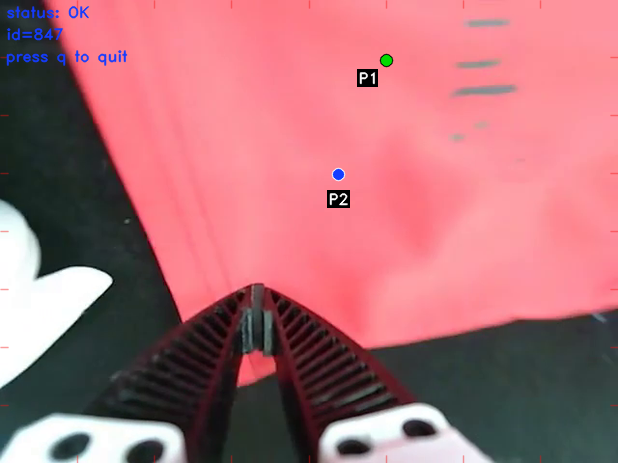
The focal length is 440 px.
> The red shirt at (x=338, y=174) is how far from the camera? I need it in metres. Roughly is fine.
0.15 m.
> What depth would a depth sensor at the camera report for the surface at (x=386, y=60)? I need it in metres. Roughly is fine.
0.14 m.
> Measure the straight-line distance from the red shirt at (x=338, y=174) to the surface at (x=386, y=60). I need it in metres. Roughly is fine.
0.04 m.
